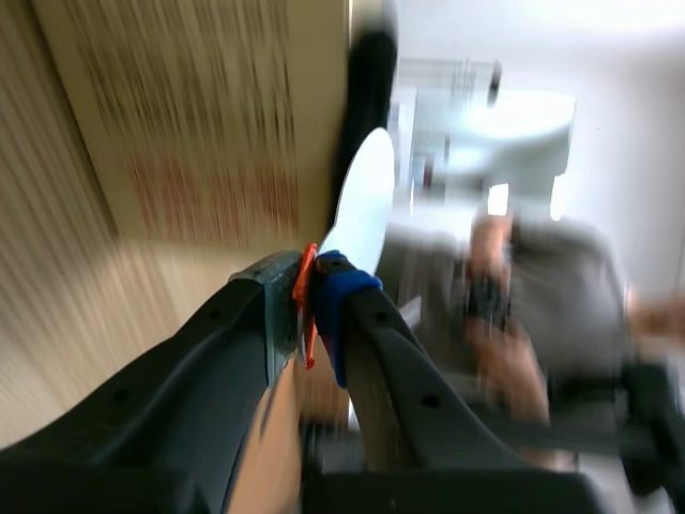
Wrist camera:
* **the surface at 441,80 range from camera (meters):** 2.37
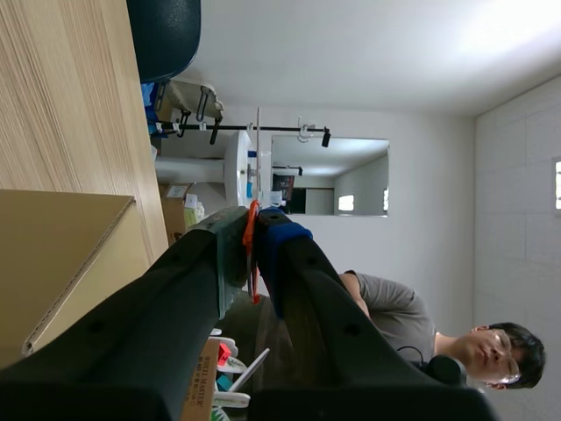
* **the surface at 281,198 range from camera (meters):** 2.56
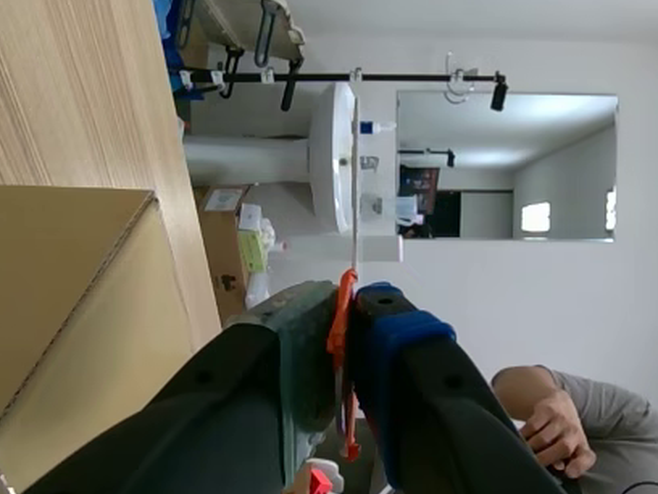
* **the surface at 465,197 range from camera (meters):** 2.71
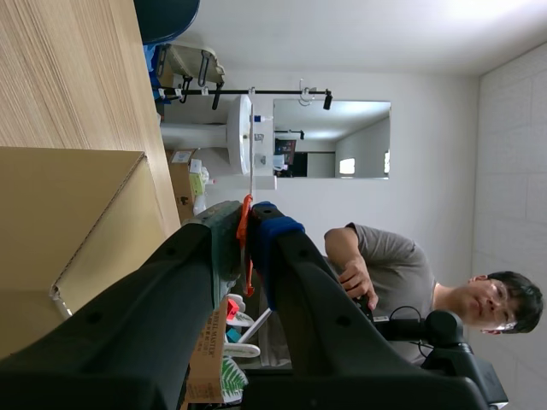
* **the surface at 352,175 range from camera (meters):** 2.80
